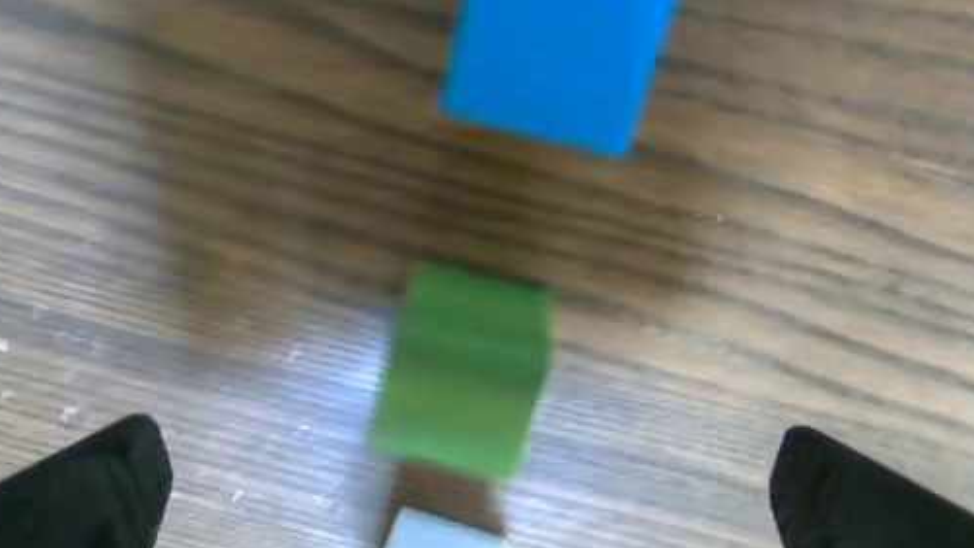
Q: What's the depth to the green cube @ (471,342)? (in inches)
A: Depth: 4.0 inches.
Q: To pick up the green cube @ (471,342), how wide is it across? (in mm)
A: It measures about 24 millimeters.
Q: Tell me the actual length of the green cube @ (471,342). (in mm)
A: It measures roughly 36 millimeters.
